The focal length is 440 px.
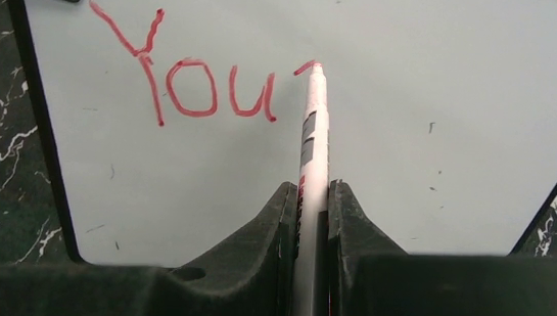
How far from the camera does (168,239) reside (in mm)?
267

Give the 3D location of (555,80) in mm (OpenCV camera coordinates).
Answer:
(144, -40, 212)

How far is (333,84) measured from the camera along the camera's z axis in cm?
20.7

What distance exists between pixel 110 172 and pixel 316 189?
0.451 ft

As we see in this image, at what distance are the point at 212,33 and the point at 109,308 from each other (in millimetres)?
170

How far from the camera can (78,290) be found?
3.5 centimetres

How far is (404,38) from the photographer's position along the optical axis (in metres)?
0.192

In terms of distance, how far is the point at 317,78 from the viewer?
185 millimetres

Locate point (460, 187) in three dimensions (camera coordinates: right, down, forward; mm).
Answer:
(109, 18, 254)

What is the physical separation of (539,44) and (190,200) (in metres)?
0.197

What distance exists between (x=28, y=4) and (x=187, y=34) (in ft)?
0.194

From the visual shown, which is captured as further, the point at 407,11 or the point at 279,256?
the point at 407,11

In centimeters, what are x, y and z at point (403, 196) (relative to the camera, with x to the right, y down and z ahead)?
(7.4, 2.3, 25.6)

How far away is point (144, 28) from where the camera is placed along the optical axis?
0.190 metres

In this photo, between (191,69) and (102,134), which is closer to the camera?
(191,69)

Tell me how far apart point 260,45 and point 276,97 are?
1.10 inches

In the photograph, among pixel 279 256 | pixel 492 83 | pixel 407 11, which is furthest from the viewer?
pixel 492 83

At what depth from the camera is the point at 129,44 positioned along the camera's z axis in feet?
0.640

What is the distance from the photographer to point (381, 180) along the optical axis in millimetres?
247

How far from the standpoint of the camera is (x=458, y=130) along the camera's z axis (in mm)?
229

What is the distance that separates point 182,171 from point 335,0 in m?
0.118

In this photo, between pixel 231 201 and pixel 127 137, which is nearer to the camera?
pixel 127 137

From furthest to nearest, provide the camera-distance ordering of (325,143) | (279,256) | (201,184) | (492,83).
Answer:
1. (201,184)
2. (492,83)
3. (325,143)
4. (279,256)
